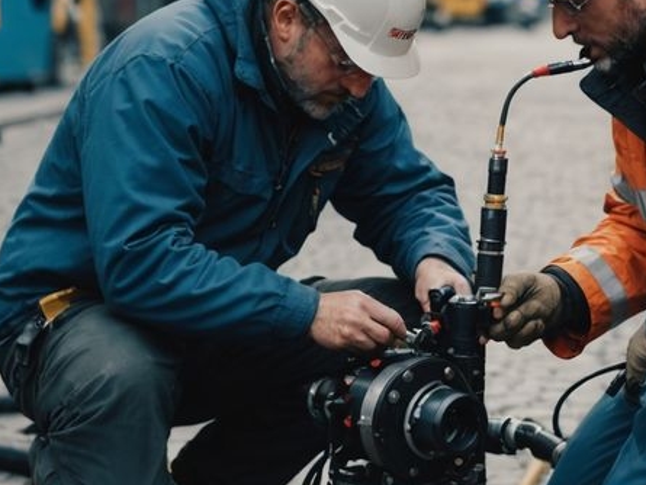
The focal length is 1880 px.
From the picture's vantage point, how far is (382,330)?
148 inches

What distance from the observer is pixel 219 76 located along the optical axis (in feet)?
12.7

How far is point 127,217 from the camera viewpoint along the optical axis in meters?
3.66

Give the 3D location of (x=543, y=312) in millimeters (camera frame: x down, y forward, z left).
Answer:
(150, 3992, -470)

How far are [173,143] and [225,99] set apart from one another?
19cm

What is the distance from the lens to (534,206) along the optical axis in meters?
11.7

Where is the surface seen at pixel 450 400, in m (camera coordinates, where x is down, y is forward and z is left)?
(0.31, 3.64, -0.25)

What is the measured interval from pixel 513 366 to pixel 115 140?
3457 millimetres

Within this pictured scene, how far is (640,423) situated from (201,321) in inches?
34.7

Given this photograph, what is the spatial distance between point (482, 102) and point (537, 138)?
534cm

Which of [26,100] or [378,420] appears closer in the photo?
[378,420]

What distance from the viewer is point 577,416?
6.11 m

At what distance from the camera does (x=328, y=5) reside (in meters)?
3.80

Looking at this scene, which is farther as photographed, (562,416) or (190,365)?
(562,416)

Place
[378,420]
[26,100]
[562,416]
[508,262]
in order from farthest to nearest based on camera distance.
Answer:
1. [26,100]
2. [508,262]
3. [562,416]
4. [378,420]

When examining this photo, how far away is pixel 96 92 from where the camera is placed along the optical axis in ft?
12.5

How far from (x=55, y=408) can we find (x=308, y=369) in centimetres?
65

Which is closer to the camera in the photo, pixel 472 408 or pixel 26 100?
pixel 472 408

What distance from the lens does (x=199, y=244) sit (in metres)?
3.73

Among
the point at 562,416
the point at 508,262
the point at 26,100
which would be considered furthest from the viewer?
the point at 26,100

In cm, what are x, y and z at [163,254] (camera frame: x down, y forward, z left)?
(2, 366, 31)

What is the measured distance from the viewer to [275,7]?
389 cm

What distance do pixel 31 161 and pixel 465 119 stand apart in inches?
217
